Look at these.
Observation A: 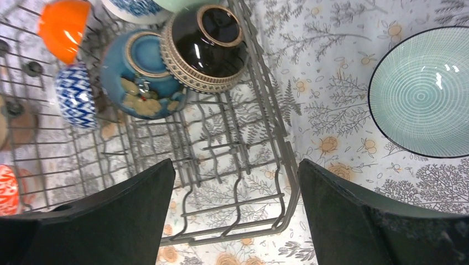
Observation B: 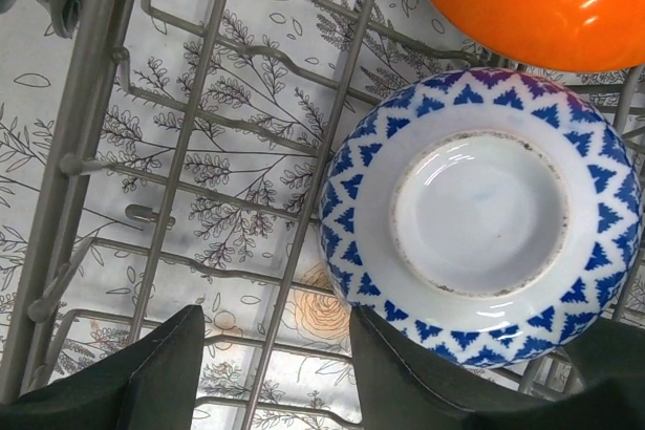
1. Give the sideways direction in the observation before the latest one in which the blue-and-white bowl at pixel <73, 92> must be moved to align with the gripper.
Right.
